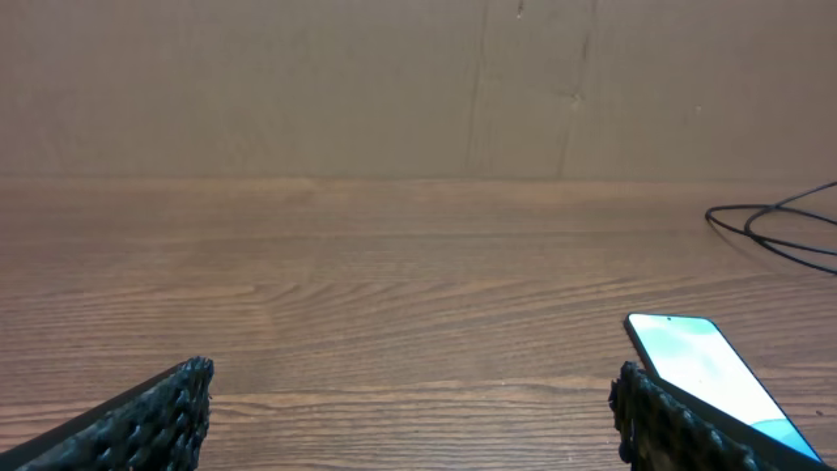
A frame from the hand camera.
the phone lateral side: right
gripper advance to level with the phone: 18.7 centimeters
